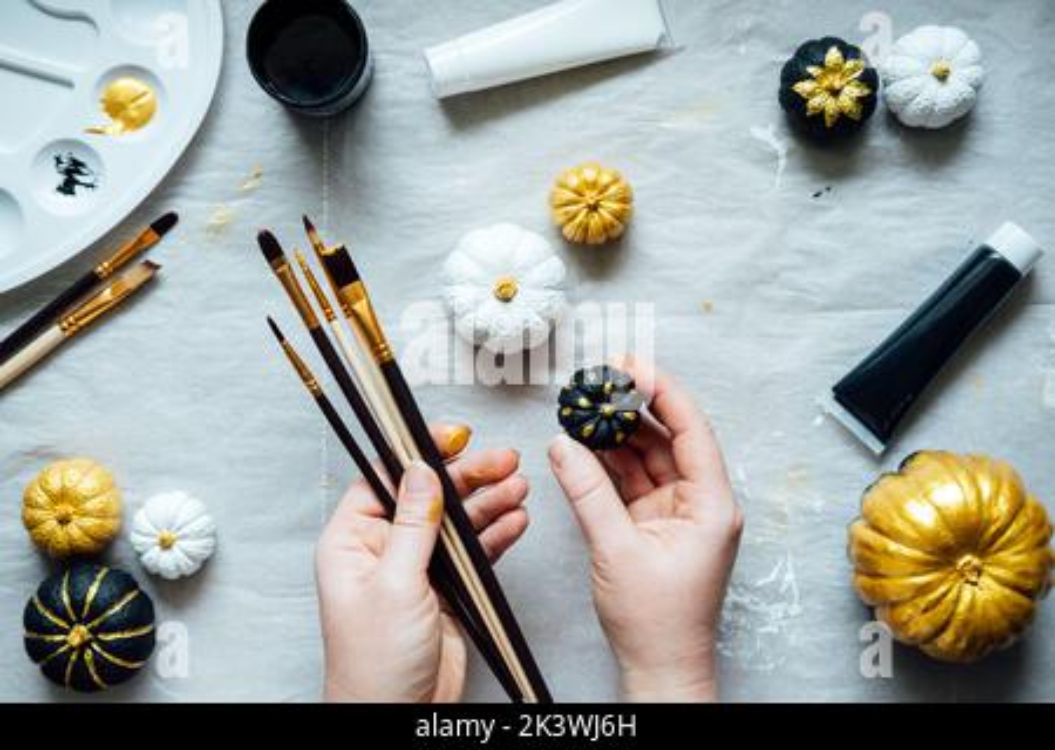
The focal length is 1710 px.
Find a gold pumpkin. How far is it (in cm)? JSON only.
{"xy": [71, 509], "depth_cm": 94.7}
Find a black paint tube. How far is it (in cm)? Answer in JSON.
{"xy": [931, 338], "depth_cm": 95.1}
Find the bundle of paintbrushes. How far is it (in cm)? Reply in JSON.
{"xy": [399, 448], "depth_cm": 89.7}
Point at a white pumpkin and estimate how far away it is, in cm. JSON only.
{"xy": [505, 289], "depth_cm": 93.8}
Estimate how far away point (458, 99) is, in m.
0.980
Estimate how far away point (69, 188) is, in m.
0.980
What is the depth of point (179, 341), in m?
0.978
